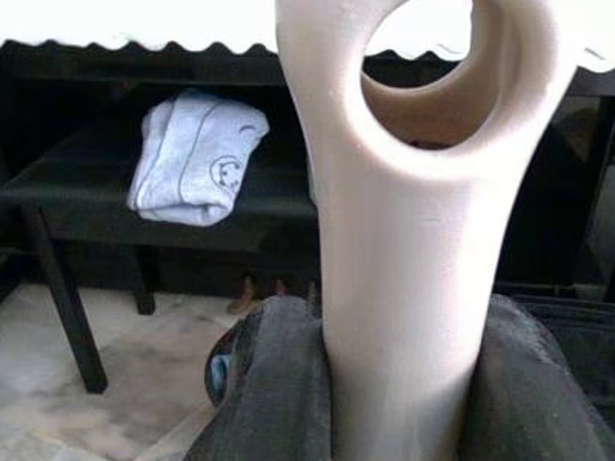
Does the left side of the frame lie nearer to the white garment at <202, 137> than the right side does?
Answer:
Yes.
To tow the curved white dustpan handle at <412, 218> further from the centre of the photo, which side of it should the rope be tied to, left or right?
Answer:
Right.
